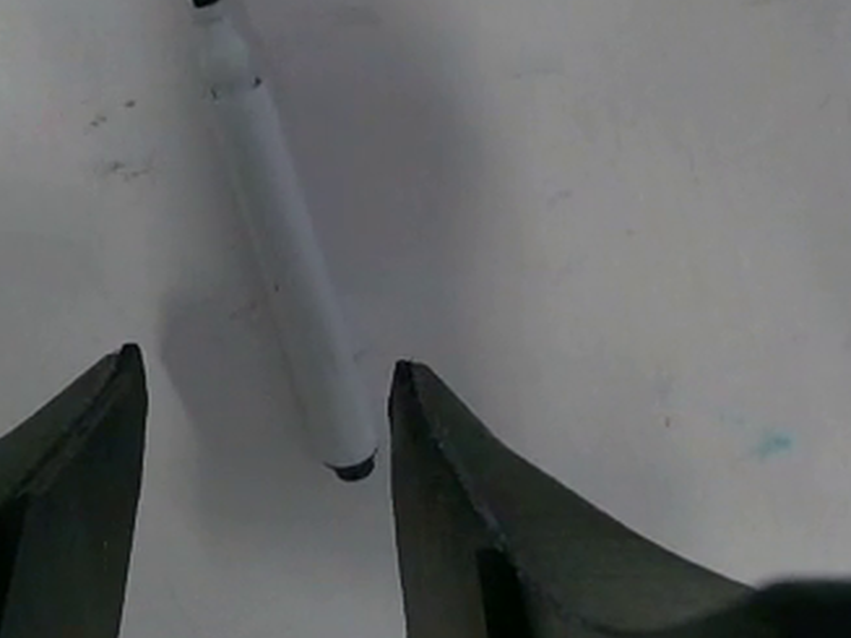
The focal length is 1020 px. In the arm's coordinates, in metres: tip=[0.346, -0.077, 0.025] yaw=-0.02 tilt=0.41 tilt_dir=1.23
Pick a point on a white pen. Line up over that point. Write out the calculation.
White pen: at (316, 339)
Going straight down, the gripper lands at: (258, 319)
Offset right in the picture: about 0.010 m
Offset up in the picture: about -0.005 m
Picture right, in the arm's axes = (cos(yaw), sin(yaw)) = (cos(-0.02), sin(-0.02)) = (1.000, -0.020)
Picture up, in the arm's axes = (-sin(yaw), cos(yaw)) = (0.020, 1.000)
Move = offset right * picture right + offset up * picture up = 0.010 * (1.000, -0.020) + (-0.005) * (0.020, 1.000) = (0.010, -0.005) m
Target = tip + move = (0.346, -0.077) + (0.010, -0.005) = (0.356, -0.082) m
Distance to move = sqrt(0.010^2 + (-0.005)^2) = 0.011 m
Lined up before moving (within 0.02 m)? 0.011 < 0.02, so yes
